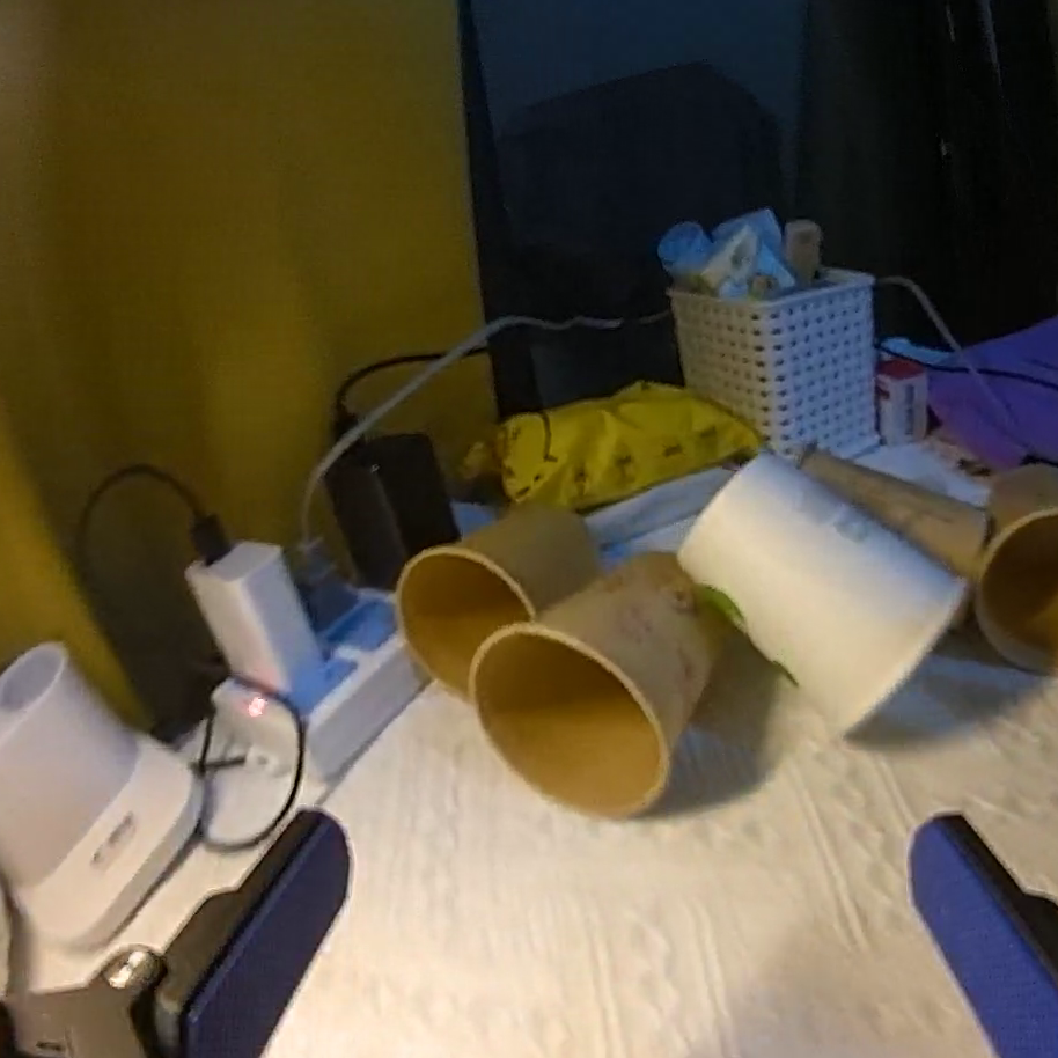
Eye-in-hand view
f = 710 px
**To find the yellow tissue pack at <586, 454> in the image after spotting the white cup at <824, 590>, should I look right or left?**
Left.

**Should someone behind the camera, looking the same way, grab the white basket at <792, 360> with their right or left hand to avoid reaching across their body?**
Right.

**From the camera's view, which side of the yellow tissue pack should I push, right or left, to slide it away from the white cup at <824, 590>?**
Right.

**Which would a lidar pulse from the camera bounce back from sooner: the white cup at <824, 590> or the yellow tissue pack?**
The white cup.

**If the yellow tissue pack gets picked up only if it is not closer to the camera than the white cup at <824, 590>, does the yellow tissue pack get picked up?**
Yes.

**If you scatter-plot the objects' pixel coordinates on matplotlib's default y-up axes without inverting them, which of the yellow tissue pack or the tan paper cup at <586, 695> is plotted higher?**
The tan paper cup.

